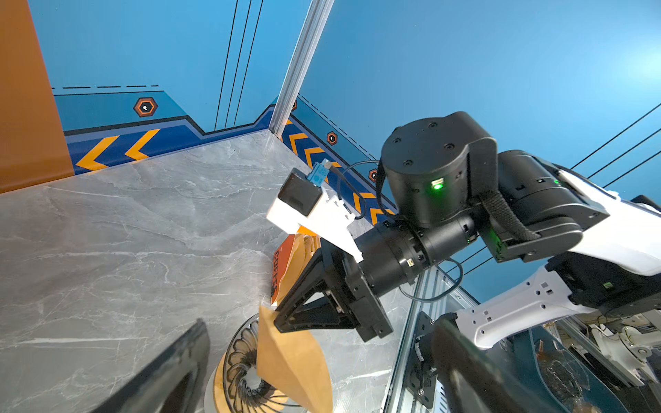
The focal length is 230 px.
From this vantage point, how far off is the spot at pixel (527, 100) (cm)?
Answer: About 54.9 centimeters
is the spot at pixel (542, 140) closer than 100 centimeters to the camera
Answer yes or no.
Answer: Yes
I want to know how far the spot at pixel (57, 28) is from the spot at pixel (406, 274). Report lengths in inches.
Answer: About 21.8 inches
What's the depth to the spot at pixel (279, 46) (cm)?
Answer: About 69.0 centimeters
